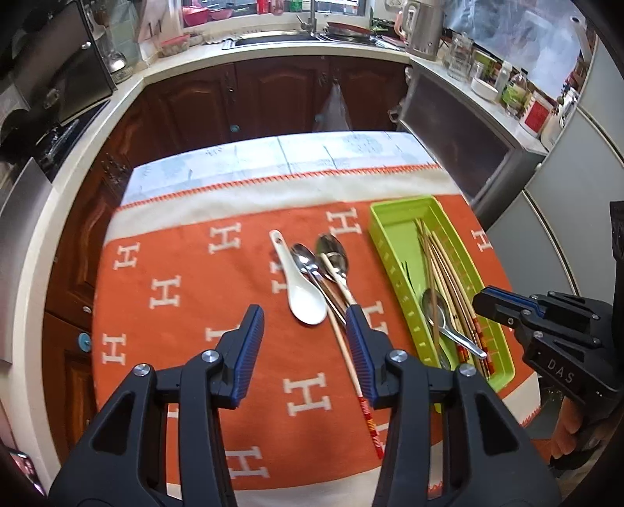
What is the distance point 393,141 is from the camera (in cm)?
48.8

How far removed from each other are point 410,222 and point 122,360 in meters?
0.473

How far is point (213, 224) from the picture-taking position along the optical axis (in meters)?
0.340

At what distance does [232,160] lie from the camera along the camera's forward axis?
0.424 metres

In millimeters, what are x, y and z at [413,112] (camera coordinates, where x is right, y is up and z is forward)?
(469, 575, 854)

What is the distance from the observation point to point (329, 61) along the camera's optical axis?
721 mm

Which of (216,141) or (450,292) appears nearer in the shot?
(450,292)

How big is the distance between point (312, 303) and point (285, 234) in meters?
0.109

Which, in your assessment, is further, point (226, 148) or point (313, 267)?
point (226, 148)

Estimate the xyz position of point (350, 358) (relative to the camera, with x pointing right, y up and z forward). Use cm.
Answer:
(5.1, -13.1, 25.2)

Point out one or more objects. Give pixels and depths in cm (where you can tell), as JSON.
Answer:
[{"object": "loose chopstick", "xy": [351, 367]}, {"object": "white ceramic spoon", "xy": [302, 291], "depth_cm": 28.3}, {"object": "metal spoon", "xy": [437, 312], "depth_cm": 27.3}, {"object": "green tray", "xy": [394, 269], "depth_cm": 28.7}, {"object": "orange cloth", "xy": [187, 312], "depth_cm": 27.0}]

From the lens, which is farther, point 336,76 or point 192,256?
point 336,76

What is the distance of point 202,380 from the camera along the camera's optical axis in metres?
0.064

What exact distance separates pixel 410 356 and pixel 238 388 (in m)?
0.062

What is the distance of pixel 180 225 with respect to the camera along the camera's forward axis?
1.106 ft

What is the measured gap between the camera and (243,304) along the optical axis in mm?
281

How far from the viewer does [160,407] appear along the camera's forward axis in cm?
6.1

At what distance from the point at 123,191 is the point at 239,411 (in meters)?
0.614
